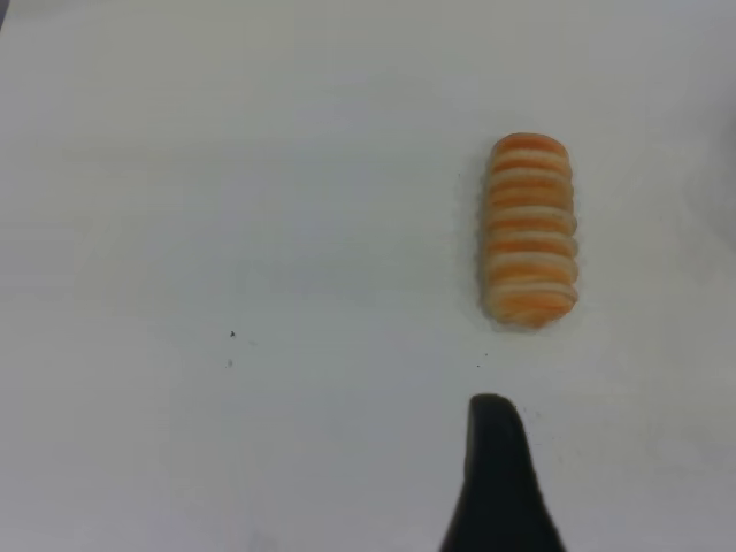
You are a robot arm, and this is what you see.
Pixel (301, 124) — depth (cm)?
54.0

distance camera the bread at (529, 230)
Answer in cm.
47.2

